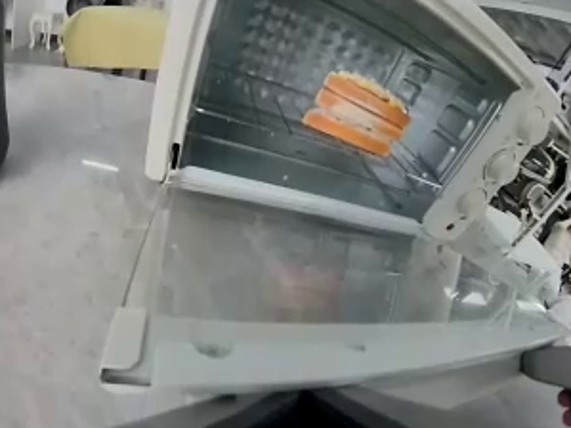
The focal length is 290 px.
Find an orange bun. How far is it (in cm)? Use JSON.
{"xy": [354, 113], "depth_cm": 29.3}
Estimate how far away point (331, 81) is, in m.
0.269
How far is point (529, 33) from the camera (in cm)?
118.2
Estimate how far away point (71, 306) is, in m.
0.152
